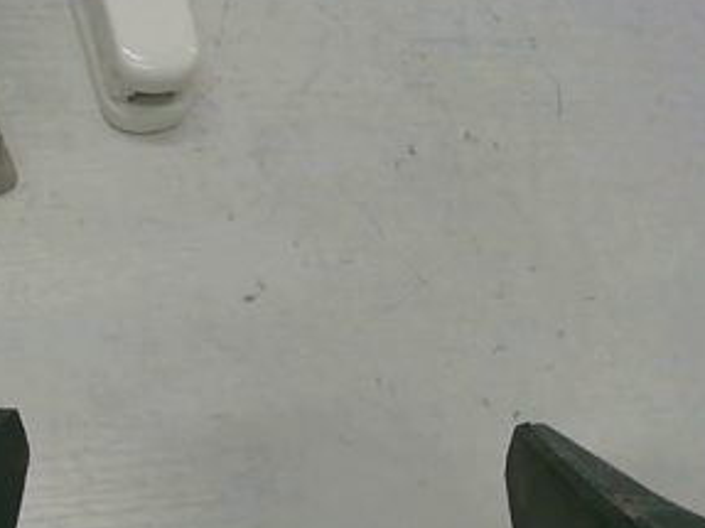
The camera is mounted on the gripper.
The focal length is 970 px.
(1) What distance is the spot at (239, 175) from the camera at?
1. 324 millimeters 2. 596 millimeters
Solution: 1
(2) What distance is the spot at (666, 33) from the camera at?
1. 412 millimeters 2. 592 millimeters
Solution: 1
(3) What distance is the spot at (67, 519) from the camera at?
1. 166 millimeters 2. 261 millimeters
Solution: 2
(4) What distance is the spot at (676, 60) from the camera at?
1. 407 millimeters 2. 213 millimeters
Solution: 1
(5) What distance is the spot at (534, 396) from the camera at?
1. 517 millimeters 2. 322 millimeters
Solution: 2
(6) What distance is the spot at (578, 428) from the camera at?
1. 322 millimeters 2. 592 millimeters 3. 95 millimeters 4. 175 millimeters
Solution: 1
